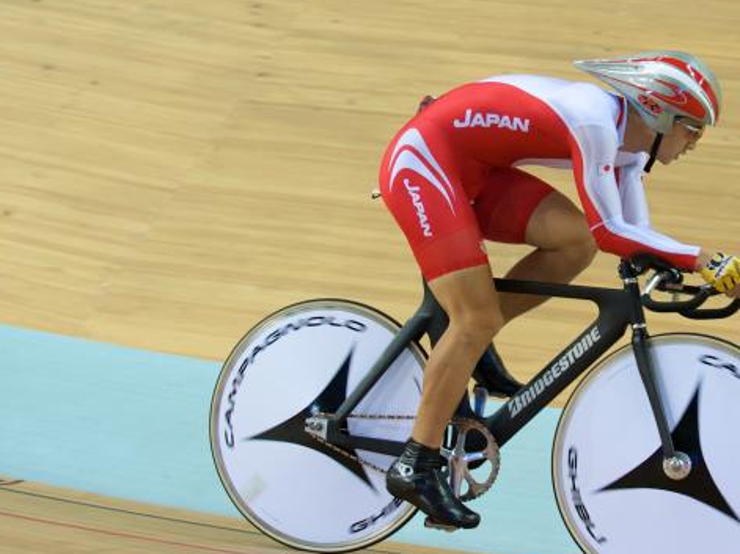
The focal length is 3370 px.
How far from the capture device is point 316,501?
709 cm

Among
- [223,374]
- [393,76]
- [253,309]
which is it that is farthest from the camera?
[393,76]

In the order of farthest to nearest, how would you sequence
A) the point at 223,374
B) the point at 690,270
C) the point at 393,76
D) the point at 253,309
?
the point at 393,76 → the point at 253,309 → the point at 223,374 → the point at 690,270

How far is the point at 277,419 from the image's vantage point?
7.12 m

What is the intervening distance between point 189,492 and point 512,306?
5.17ft

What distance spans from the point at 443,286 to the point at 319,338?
2.35 feet

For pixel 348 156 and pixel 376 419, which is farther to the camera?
pixel 348 156

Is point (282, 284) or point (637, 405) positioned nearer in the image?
point (637, 405)

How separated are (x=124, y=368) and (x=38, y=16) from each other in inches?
144

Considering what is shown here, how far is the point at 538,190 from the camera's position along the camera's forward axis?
663 cm

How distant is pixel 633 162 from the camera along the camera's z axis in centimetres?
644

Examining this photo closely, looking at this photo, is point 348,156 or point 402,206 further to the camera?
point 348,156

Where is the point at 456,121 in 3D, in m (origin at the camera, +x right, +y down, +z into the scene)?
(0.17, -0.30, 6.45)

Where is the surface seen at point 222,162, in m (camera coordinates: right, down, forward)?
(-0.48, -0.37, 10.97)

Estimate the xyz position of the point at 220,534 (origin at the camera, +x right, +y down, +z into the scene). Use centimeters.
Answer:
(-33, 56, 736)

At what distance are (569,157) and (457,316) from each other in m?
0.37

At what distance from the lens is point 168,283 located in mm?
9950

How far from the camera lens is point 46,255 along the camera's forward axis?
1027 cm

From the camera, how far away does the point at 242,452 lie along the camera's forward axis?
719cm

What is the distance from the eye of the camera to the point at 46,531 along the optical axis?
23.4 feet

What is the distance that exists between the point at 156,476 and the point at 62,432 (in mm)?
479

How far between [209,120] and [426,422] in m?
4.86

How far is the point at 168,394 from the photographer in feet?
29.2
